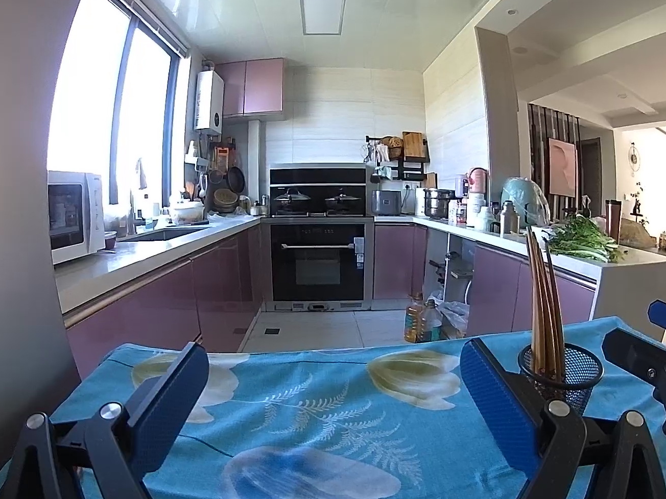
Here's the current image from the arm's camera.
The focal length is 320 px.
Q1. What depth does the camera see the blue floral cloth at? [m] No need to be exact. Number only.
A1. 0.2

Q2. Width across the oven at <320, 264>, please. [m] No need to be exact. Number only.
A2. 0.9

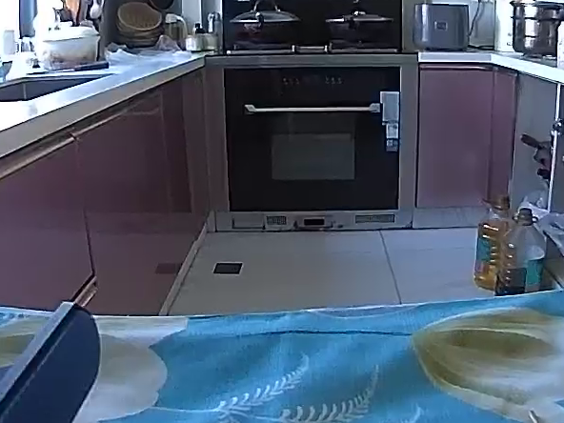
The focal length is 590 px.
Q3. What depth does the camera see the oven at <318, 136> at? [m] No need to be exact. Number only.
A3. 2.5

